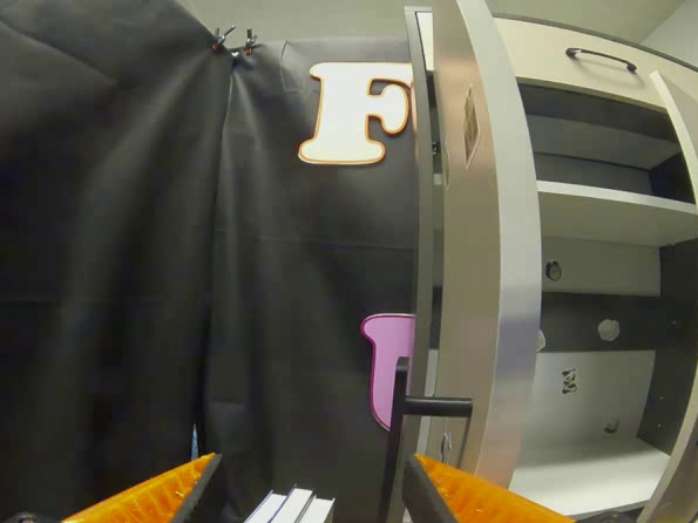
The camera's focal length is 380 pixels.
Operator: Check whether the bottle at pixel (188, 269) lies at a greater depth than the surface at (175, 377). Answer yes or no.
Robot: I don't see any bottle in this image.
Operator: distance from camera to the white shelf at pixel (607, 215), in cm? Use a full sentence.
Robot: The camera's distance to the white shelf at pixel (607, 215) comes out to 42.9 centimeters.
